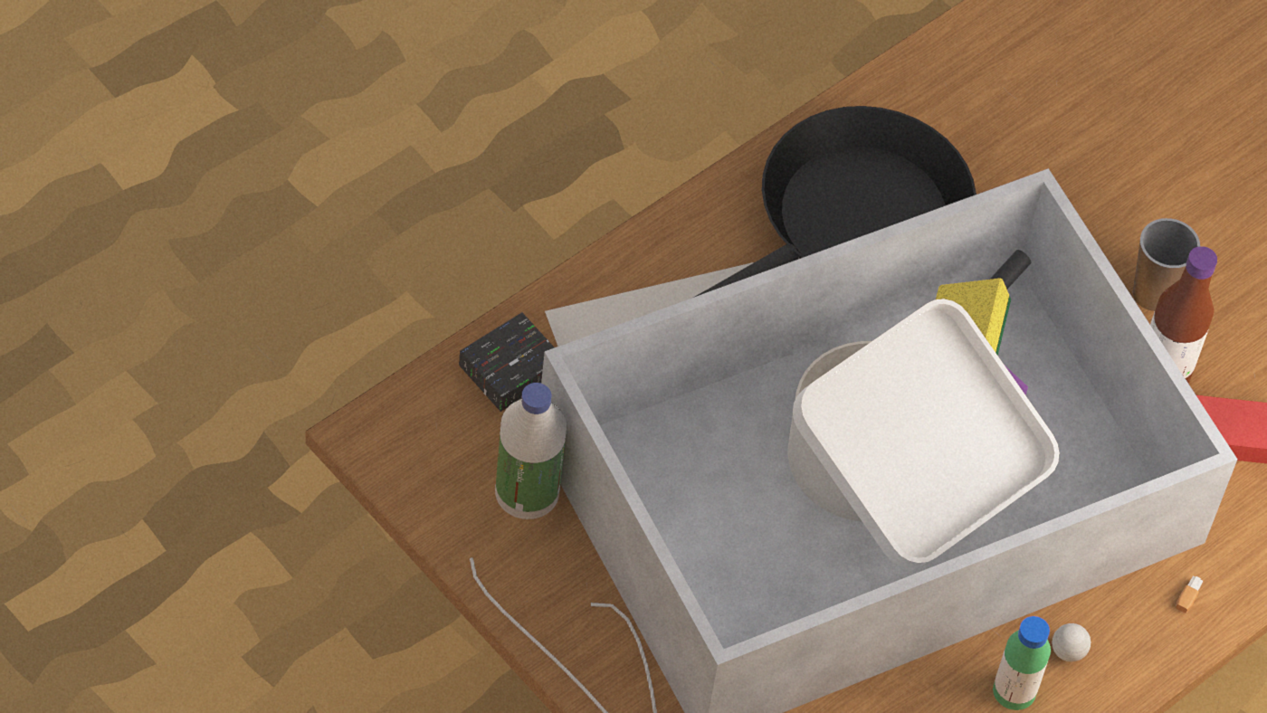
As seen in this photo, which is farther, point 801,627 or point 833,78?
point 833,78

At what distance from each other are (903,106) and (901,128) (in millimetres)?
65

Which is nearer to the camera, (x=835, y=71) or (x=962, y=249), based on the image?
(x=962, y=249)

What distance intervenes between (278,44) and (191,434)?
0.62m

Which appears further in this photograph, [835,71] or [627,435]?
[835,71]

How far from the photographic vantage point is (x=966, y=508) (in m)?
3.99

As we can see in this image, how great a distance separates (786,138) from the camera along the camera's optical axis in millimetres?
4321

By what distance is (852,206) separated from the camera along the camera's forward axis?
4.32 m

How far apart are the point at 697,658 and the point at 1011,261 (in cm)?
60.4

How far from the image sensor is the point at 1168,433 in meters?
4.08

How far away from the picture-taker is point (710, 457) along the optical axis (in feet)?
13.55

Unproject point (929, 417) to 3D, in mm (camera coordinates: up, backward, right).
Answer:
(-63, -4001, 306)

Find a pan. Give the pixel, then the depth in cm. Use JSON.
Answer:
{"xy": [853, 180], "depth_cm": 434.3}

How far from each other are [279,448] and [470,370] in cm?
72.8

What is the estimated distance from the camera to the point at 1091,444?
4.17m

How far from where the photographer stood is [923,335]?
4.02 m

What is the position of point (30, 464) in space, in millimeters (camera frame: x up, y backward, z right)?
(-134, -4784, -746)

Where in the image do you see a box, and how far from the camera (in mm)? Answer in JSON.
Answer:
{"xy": [506, 360], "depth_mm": 4145}

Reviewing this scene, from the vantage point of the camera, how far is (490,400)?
163.45 inches
